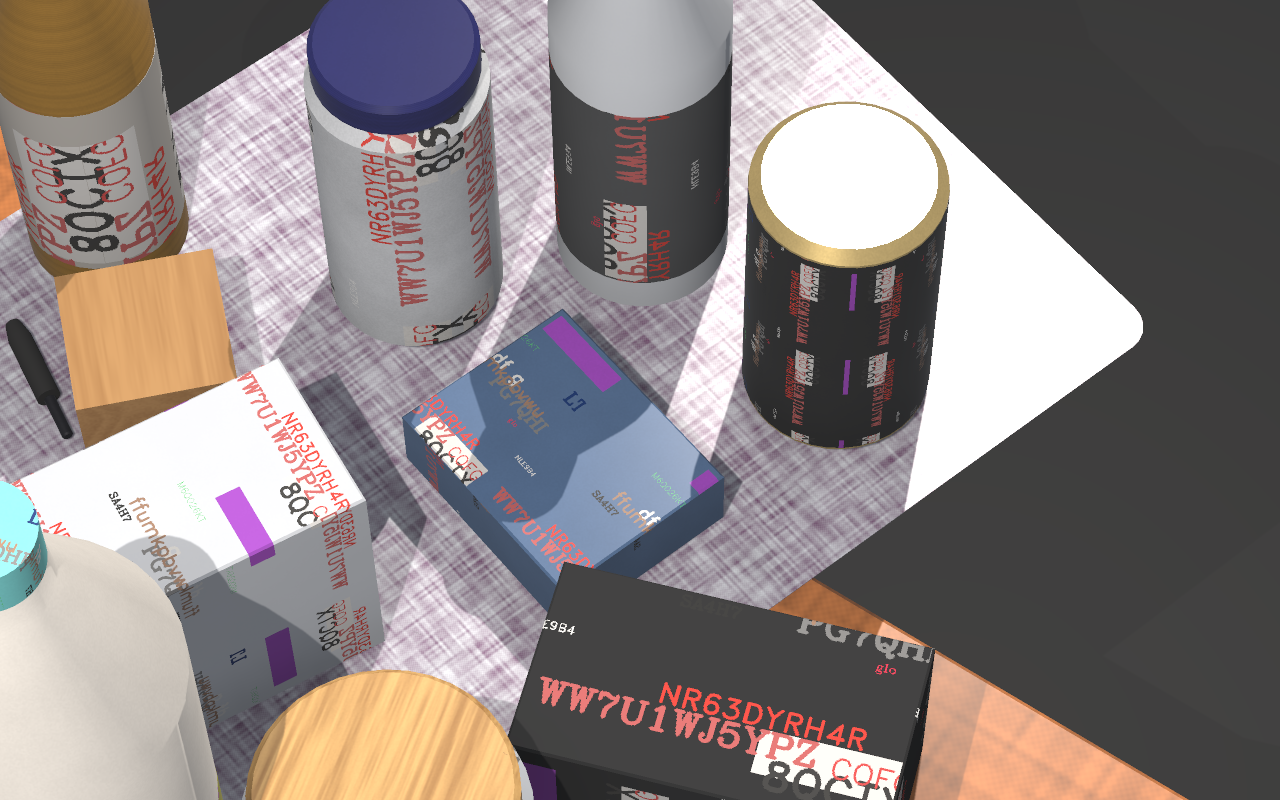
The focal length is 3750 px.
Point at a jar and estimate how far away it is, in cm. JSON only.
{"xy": [405, 166], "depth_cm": 123.4}
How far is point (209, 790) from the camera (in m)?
1.05
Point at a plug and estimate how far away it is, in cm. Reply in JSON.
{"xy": [36, 373], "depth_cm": 131.9}
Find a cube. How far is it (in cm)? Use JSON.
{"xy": [142, 339], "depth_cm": 127.1}
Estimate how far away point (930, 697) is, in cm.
125.9
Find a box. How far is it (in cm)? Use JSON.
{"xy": [562, 461], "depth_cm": 127.5}
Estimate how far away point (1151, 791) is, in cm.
124.0
